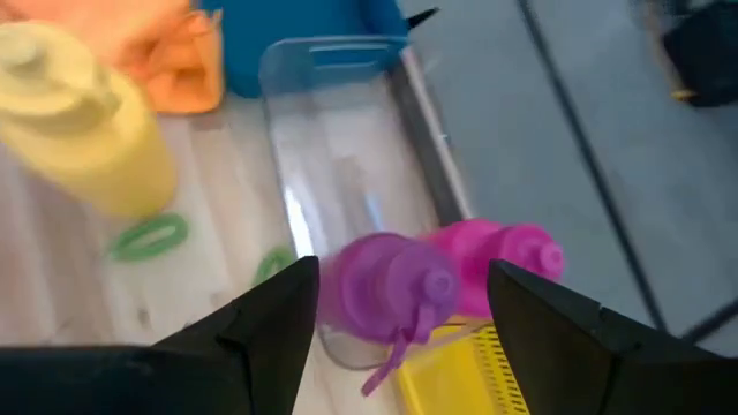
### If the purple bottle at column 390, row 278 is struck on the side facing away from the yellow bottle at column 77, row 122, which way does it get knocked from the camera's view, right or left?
Left.

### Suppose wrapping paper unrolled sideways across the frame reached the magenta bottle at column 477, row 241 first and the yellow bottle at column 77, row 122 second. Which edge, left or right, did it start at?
Right.

